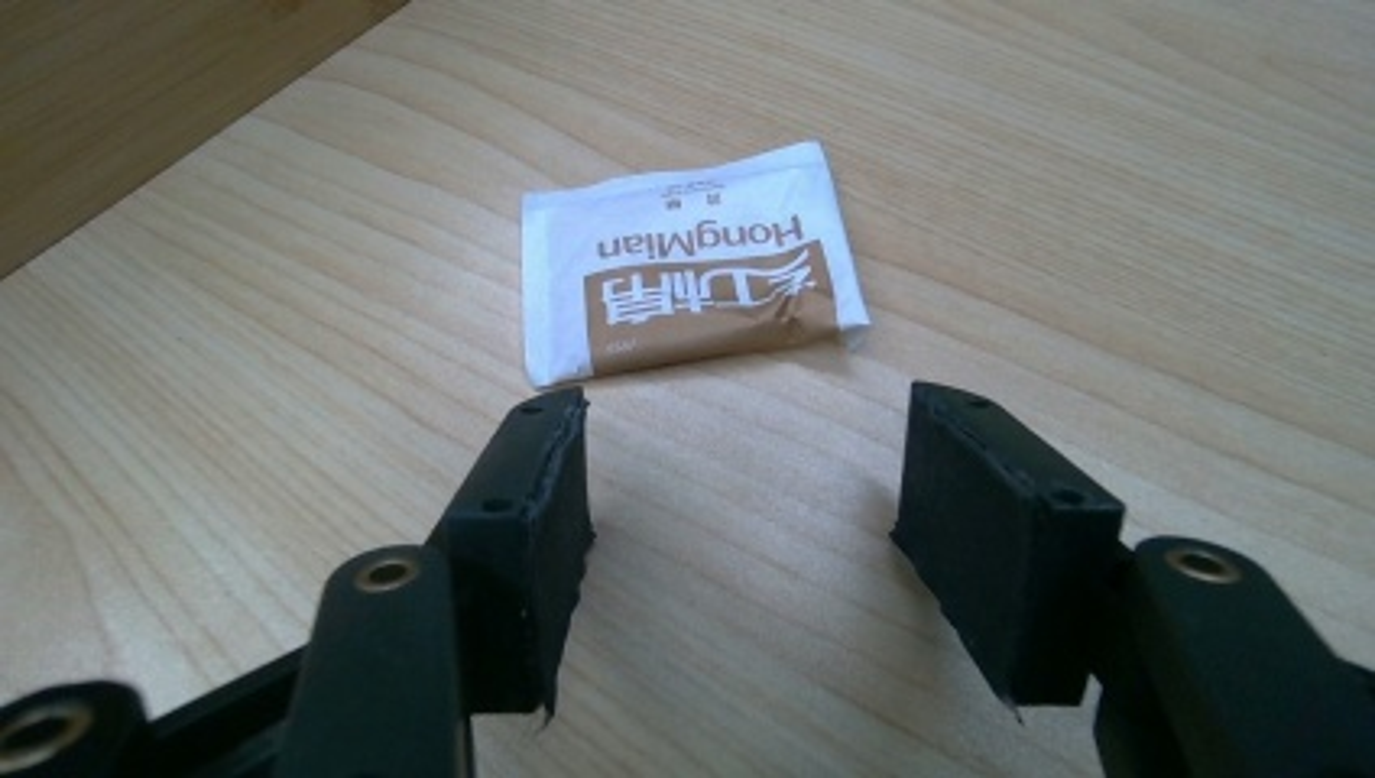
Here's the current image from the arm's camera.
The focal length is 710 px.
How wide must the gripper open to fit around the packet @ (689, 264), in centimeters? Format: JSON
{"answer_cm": 5.9}
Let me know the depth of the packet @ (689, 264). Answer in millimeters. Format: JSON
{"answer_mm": 128}
